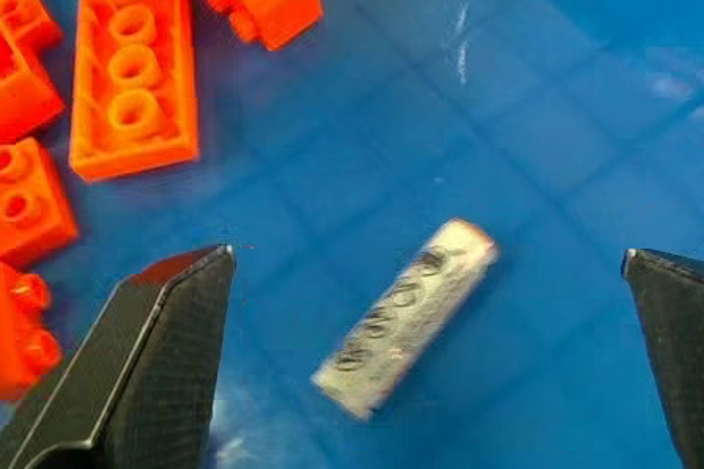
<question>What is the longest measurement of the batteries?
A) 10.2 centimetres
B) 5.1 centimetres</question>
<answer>B)</answer>
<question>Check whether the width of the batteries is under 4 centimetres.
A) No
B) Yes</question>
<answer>B)</answer>
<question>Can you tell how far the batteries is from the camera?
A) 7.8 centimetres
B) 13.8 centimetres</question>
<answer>B)</answer>
